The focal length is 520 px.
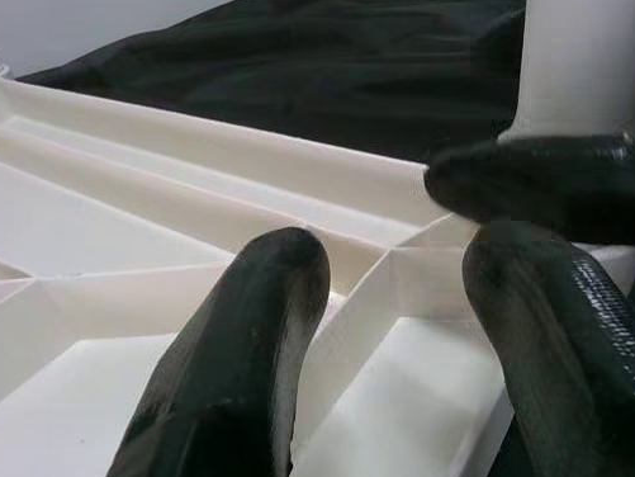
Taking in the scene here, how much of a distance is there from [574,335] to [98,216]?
0.809 feet

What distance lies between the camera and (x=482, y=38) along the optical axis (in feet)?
0.607

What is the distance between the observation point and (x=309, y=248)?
92mm

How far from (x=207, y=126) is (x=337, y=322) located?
4.71 inches

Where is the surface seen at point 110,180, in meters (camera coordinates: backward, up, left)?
(-0.267, 0.029, 0.104)

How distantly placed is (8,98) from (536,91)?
1.220 ft

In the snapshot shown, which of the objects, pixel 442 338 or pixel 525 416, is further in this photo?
pixel 442 338

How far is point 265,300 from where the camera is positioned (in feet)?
0.236

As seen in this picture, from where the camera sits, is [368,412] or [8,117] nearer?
[368,412]

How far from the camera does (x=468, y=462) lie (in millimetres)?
117

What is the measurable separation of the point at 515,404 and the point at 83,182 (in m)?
0.265

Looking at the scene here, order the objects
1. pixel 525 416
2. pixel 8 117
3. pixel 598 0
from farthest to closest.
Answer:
1. pixel 8 117
2. pixel 598 0
3. pixel 525 416

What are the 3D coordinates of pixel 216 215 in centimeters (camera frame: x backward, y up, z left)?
(-22.3, 1.0, 4.3)

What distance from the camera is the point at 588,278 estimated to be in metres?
0.066

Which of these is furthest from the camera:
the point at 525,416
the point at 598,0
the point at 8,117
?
the point at 8,117

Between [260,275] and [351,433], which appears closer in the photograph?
[260,275]

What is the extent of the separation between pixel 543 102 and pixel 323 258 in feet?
0.292

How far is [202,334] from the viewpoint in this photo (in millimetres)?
66

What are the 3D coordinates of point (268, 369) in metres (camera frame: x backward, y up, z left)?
(-0.063, -0.016, 0.006)

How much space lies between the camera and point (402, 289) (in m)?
0.159

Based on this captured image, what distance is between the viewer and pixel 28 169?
31.9 cm

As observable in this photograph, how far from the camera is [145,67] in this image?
0.491 meters
